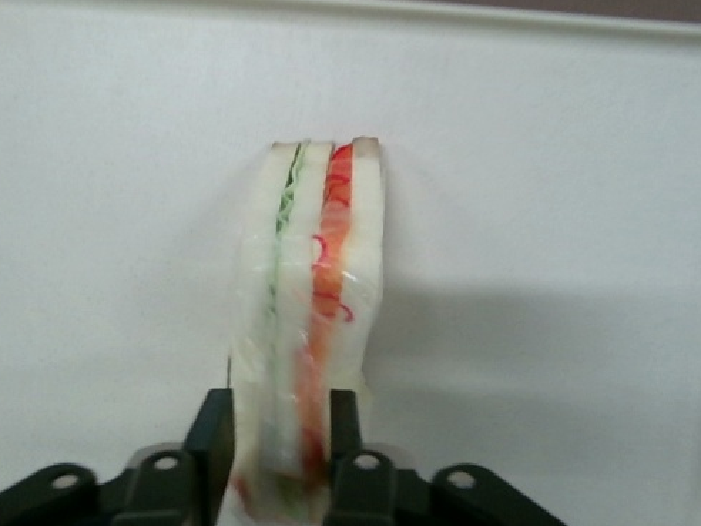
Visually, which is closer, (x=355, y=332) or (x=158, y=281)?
(x=355, y=332)

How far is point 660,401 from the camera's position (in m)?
0.26

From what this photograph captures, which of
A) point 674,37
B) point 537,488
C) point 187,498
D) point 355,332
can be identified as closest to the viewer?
point 187,498

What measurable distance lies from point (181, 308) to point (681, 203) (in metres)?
0.22

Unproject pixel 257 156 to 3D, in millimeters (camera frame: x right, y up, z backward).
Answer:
(-40, 46, -234)

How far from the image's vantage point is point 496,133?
0.778 ft

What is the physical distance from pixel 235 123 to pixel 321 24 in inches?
2.16

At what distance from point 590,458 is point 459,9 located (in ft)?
0.68

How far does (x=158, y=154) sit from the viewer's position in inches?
9.15

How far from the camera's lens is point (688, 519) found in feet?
0.87

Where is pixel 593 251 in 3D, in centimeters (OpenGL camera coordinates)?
(10.6, 0.5, -24.6)

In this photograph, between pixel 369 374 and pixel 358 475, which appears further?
pixel 369 374

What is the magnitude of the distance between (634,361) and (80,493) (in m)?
0.23

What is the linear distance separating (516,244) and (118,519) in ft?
0.64

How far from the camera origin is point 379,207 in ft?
0.56

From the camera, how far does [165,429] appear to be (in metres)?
0.25

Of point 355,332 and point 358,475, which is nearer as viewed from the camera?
point 358,475

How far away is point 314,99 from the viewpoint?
0.762ft

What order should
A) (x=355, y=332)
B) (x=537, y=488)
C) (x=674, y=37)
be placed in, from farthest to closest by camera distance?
(x=537, y=488), (x=674, y=37), (x=355, y=332)

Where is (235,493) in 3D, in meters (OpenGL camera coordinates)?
(-0.034, -0.068, -0.165)

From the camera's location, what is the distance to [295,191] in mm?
175

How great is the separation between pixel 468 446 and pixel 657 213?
13.2 centimetres

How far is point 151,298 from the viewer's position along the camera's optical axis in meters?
0.24
